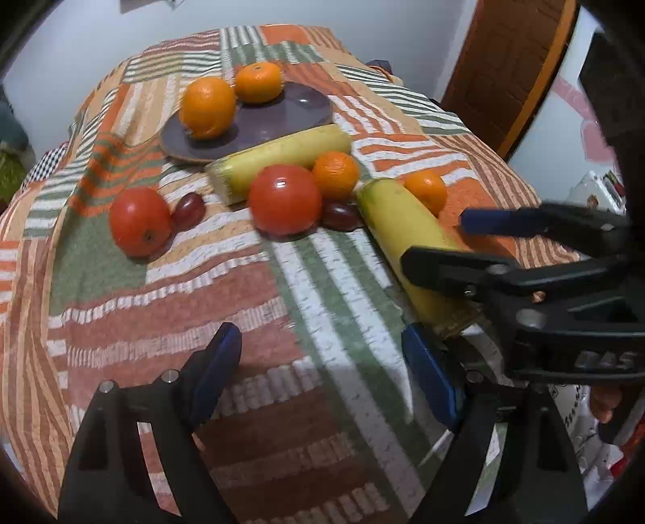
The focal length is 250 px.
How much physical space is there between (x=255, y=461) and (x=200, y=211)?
6.11 inches

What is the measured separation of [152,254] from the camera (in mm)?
141

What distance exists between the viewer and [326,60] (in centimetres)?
38.5

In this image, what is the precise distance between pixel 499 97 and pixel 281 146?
204.3cm

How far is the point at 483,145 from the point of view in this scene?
27.5cm

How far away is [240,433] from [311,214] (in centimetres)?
12.5

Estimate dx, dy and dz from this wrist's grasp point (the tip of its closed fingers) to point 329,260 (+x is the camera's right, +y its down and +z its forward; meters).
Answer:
(0.004, -0.035, 0.012)

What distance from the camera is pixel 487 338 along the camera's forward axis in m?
0.12

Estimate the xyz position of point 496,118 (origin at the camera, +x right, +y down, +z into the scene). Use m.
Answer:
(1.313, -1.079, 1.307)

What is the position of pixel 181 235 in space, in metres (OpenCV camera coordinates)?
(-0.098, -0.017, 0.151)

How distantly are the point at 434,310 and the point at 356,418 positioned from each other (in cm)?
6.4

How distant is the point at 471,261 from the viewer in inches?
3.16

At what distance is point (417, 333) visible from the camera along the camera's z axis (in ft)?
0.32

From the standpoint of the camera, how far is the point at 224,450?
0.263ft

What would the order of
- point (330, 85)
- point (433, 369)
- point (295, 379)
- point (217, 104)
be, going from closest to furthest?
point (433, 369) → point (295, 379) → point (217, 104) → point (330, 85)

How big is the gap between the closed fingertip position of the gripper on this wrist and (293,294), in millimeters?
23

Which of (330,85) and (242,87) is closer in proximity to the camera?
(242,87)

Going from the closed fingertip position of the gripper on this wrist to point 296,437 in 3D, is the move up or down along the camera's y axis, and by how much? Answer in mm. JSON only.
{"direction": "down", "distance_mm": 44}

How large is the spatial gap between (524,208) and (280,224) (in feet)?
0.50

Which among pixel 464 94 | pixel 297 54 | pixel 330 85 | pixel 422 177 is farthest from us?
pixel 464 94

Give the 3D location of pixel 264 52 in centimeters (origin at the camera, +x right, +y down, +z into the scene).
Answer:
(-12.0, -42.0, 35.9)

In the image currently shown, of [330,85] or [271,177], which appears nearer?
[271,177]

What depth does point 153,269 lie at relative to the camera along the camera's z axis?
134mm

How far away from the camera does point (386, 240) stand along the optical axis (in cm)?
13.8

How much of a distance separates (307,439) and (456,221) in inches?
6.85

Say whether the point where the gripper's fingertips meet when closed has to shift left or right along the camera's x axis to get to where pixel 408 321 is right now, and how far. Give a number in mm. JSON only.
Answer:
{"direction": "right", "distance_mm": 47}

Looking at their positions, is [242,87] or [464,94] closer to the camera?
[242,87]
